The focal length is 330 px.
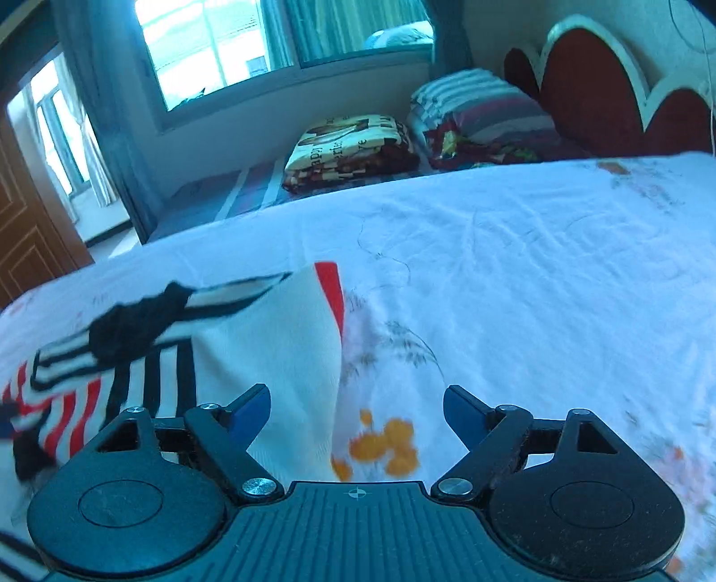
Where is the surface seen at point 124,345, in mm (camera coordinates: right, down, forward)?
(-240, 38, 283)

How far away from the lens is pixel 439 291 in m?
0.266

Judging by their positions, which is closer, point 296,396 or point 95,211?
point 296,396

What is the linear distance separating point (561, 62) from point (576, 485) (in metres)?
1.615

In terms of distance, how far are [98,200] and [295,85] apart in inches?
112.98

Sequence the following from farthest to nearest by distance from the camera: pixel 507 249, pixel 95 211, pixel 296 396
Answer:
pixel 95 211 → pixel 507 249 → pixel 296 396

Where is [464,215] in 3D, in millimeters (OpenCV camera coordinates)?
(118, -104, 346)

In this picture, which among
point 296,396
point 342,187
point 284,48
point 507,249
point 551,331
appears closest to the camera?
point 296,396

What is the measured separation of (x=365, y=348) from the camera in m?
0.236

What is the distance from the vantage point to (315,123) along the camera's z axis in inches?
61.94

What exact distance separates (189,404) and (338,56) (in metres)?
1.863

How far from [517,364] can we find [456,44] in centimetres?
182.3

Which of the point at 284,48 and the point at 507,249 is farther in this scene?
the point at 284,48

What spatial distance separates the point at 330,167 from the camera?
1121 mm

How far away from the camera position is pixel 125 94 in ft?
4.022

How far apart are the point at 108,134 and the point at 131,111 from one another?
19.6 cm

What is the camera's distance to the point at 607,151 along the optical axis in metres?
0.896

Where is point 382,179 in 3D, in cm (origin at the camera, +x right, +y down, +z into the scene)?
(8.9, -45.4, 110.5)

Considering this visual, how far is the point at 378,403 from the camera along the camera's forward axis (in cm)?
20.2

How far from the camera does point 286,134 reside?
158.5cm

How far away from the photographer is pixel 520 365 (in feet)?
0.657

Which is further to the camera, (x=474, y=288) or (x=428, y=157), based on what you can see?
(x=428, y=157)

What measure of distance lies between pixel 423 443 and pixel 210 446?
0.447ft
